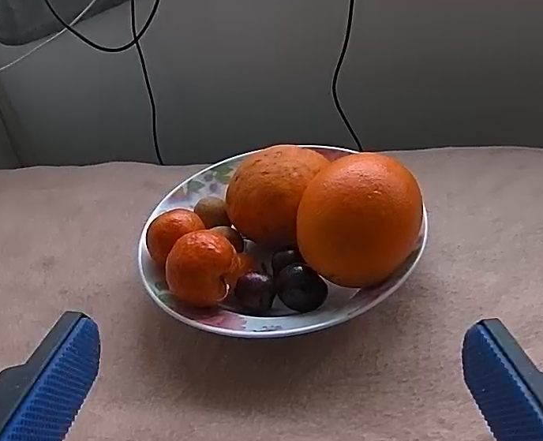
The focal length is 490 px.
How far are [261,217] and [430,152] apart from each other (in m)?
0.18

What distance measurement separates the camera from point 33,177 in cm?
46.4

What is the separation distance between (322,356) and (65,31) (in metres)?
0.49

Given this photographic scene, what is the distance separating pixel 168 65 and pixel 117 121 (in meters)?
0.11

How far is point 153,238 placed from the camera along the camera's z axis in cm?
27.5

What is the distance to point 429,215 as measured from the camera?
327mm

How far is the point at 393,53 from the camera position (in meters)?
0.48

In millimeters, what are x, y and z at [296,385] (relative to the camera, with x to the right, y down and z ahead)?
(13, 85, 239)

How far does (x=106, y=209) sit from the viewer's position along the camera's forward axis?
1.295 ft

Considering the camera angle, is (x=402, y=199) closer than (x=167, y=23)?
Yes

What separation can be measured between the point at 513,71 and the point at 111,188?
1.407ft

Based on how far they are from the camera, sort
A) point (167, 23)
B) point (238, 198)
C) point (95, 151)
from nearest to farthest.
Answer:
point (238, 198) → point (167, 23) → point (95, 151)

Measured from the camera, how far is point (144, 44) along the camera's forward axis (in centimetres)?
51.5

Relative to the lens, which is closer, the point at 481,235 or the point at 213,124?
the point at 481,235

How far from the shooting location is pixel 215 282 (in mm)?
249

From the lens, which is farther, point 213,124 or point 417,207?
point 213,124

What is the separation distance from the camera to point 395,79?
0.49 metres

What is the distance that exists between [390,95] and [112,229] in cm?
32.1

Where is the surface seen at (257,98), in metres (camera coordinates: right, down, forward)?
(-0.016, -0.136, 0.532)

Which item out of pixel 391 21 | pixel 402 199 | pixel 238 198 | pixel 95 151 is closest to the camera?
pixel 402 199

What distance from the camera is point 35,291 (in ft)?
1.07

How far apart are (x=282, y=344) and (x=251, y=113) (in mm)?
341

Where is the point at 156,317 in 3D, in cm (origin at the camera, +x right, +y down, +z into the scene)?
(-7.1, 6.1, 29.2)
